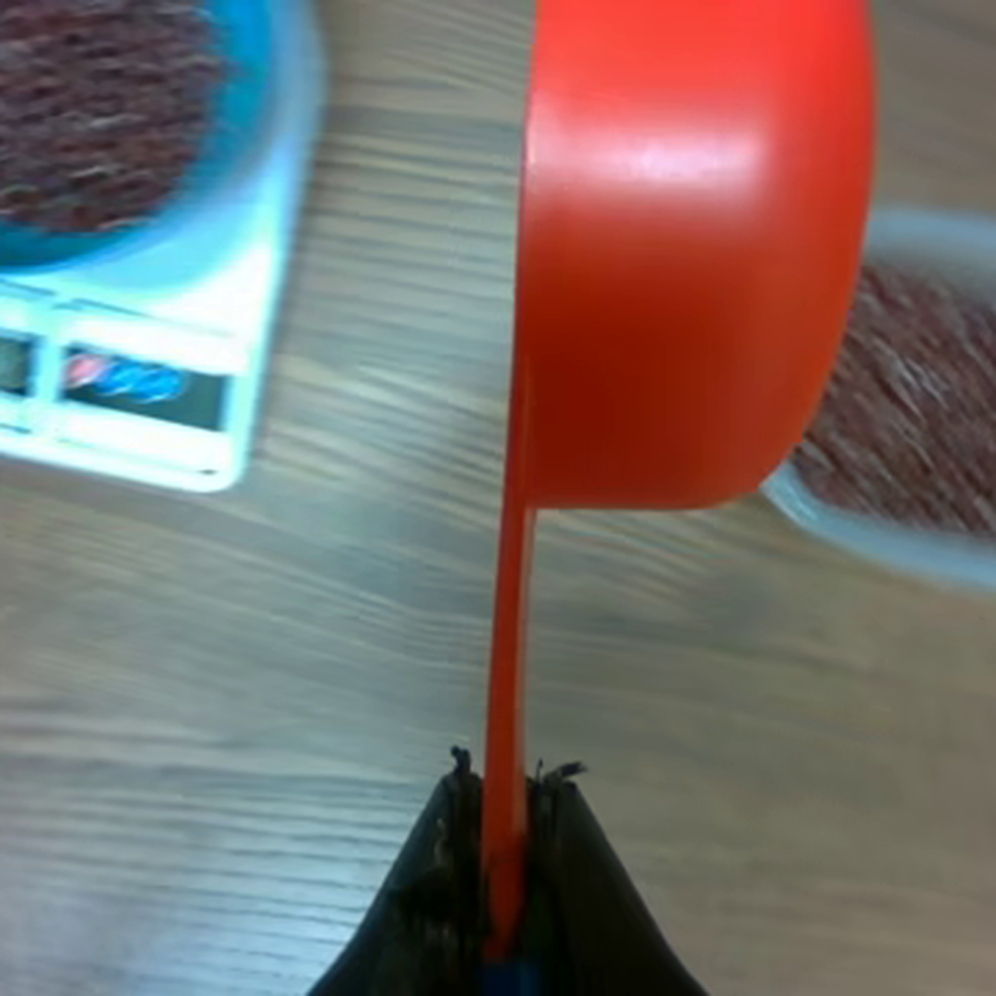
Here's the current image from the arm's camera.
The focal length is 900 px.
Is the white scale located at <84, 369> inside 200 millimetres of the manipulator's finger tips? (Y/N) N
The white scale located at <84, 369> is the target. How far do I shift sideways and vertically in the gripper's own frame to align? left by 172 millimetres and down by 27 millimetres
